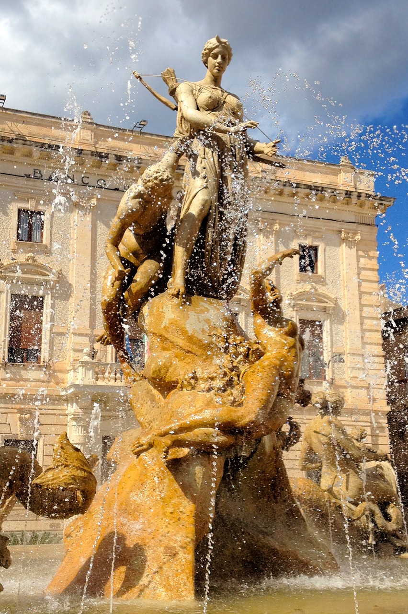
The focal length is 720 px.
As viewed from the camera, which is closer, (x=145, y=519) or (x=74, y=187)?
(x=145, y=519)

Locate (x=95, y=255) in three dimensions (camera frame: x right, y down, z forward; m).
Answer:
(-3.42, -1.61, 22.86)

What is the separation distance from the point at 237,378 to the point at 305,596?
1.39 m

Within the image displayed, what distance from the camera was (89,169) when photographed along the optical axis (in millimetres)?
22969

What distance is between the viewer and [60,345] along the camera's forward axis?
856 inches

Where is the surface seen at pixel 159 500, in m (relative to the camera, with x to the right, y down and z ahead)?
(-0.27, 1.18, 4.43)

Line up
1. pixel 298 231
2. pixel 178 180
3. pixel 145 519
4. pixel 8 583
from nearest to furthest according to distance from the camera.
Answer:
pixel 145 519, pixel 8 583, pixel 178 180, pixel 298 231

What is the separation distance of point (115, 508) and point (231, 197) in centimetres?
264

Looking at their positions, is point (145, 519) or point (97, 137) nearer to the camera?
point (145, 519)

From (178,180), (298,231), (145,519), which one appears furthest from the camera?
(298,231)

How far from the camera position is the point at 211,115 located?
228 inches

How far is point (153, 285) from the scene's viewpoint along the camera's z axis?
577 cm

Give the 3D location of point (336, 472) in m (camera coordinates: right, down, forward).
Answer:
(1.35, 1.68, 7.33)

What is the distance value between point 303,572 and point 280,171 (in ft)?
69.4

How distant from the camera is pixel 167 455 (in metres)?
4.39

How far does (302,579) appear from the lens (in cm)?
483

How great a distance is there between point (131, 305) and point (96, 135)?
61.7ft

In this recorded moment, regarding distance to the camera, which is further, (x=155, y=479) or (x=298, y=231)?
(x=298, y=231)

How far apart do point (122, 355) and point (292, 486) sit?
180cm

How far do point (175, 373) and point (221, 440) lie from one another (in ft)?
2.71

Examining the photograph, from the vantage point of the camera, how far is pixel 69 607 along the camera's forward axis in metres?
3.95

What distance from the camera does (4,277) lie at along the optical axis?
21.6 meters

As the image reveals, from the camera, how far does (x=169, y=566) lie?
13.7 feet
